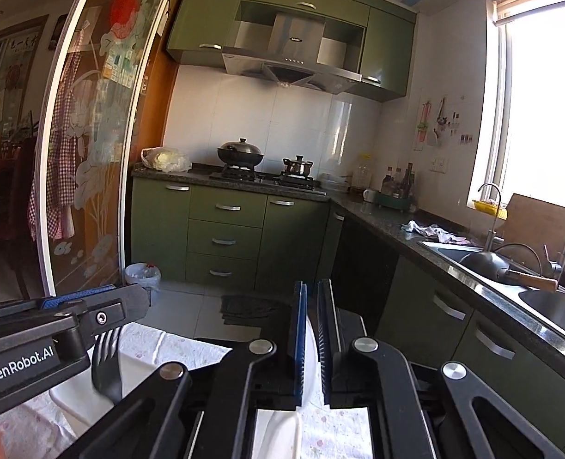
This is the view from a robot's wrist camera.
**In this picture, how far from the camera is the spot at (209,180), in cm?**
About 167.0 centimeters.

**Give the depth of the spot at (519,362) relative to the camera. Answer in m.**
About 0.372 meters.

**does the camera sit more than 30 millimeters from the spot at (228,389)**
Yes.

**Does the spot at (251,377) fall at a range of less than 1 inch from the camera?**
No.

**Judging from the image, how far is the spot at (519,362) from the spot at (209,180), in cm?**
About 168.0 centimeters.

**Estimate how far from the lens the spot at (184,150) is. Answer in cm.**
About 211.4 centimeters.

